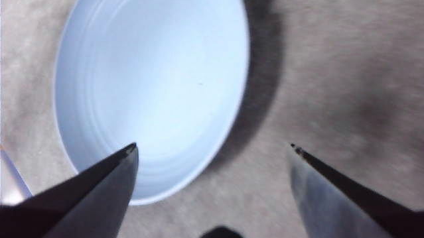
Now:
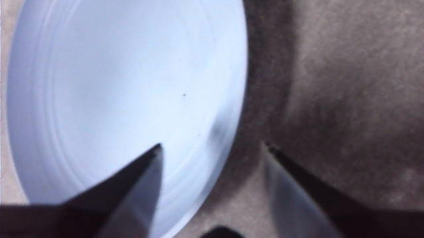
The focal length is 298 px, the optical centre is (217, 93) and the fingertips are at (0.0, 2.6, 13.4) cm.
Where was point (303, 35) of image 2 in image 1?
[288, 43]
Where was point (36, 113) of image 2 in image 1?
[78, 95]
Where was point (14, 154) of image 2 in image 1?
[60, 127]
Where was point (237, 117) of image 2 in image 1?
[239, 100]
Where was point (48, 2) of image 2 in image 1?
[93, 9]
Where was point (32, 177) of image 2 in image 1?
[73, 145]
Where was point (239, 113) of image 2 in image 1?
[240, 98]
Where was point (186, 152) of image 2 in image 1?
[199, 126]
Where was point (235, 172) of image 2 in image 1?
[236, 140]
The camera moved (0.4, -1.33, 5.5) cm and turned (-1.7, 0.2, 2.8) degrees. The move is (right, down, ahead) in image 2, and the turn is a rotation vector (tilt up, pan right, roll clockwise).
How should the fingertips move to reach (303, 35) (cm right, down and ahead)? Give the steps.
Same point in image 1: (288, 43)
Lens distortion: small, but there's too little parallax to triangulate reliably
Depth ≈ 13.1 cm
Right of the camera = (x - centre x) · depth / focal length = (303 - 217) · 13.1 / 298 = 3.8 cm
Down from the camera = (y - centre y) · depth / focal length = (35 - 93) · 13.1 / 298 = -2.5 cm
From the fingertips = (right, down, depth) - fingertips = (3.8, -2.5, 13.1) - (0.0, 2.6, 13.4) = (3.8, -5.1, -0.3) cm
If I closed now, would that point be between the fingertips? no
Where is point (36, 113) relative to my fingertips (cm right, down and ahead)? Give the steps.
Same point in image 1: (78, 95)
Lens distortion: small
Corrected for the turn = (78, 95) rotated by (1.7, -0.2, -2.8) degrees = (77, 93)
Parallax in x = 77 - 36 = 41 px
Pixels from centre = 77 - 217 = -140 px
Depth = (focal length · move right - pixels from centre · move ahead) / parallax = (298 · 0.4 - (-140) · 5.5) / 41 = (119.2 - (-770)) / 41 = 889.2 / 41 = 21.7 cm
Right of the camera ≈ -13.0 cm
Down from the camera ≈ 1.4 cm
From the fingertips = (right, down, depth) - fingertips = (-13.0, 1.4, 21.7) - (0.0, 2.6, 13.4) = (-13.0, -1.2, 8.3) cm
If I closed now, would that point be between the fingertips? no
